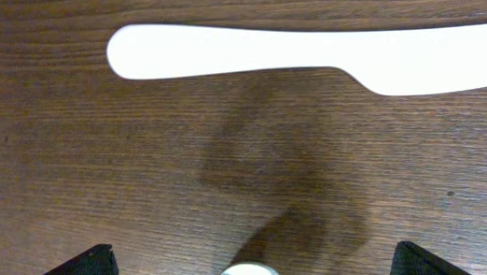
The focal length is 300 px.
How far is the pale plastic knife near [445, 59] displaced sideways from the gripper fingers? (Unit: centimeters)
7 centimeters right
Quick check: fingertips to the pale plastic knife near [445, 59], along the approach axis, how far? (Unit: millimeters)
36 millimeters
